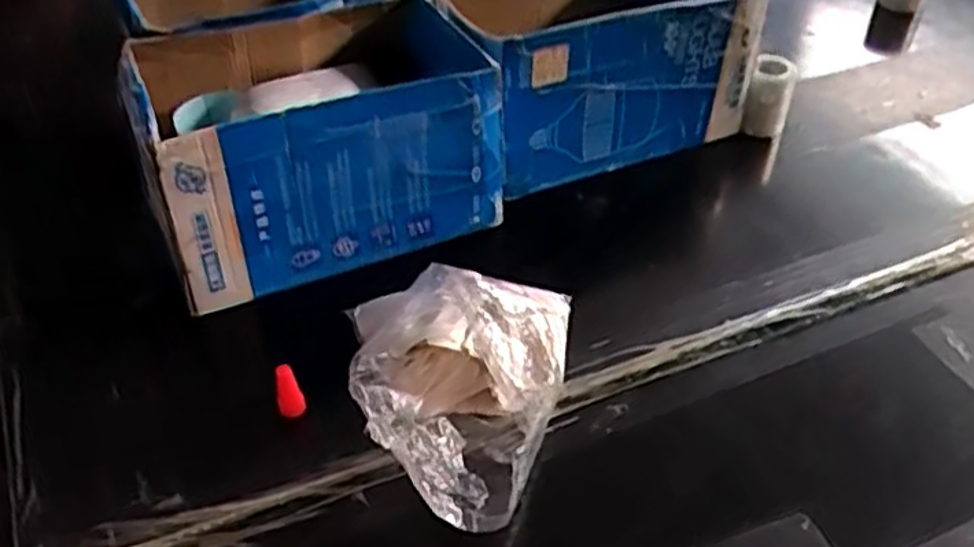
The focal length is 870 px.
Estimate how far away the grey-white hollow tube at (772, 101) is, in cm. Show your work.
Edges: (780, 55), (758, 139)
Actual size ≈ 8.6 cm
Size in pixels = √((780 − 758)² + (139 − 55)²) = 87 px
Distance = focal length × actual size ÷ size in pixels = 870 × 8.6 ÷ 87 = 86.0 cm
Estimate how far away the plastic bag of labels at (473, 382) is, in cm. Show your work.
Edges: (459, 267), (459, 529)
Actual size ≈ 18.0 cm
Size in pixels = 529 − 267 = 262 px
Distance = focal length × actual size ÷ size in pixels = 870 × 18.0 ÷ 262 = 59.8 cm
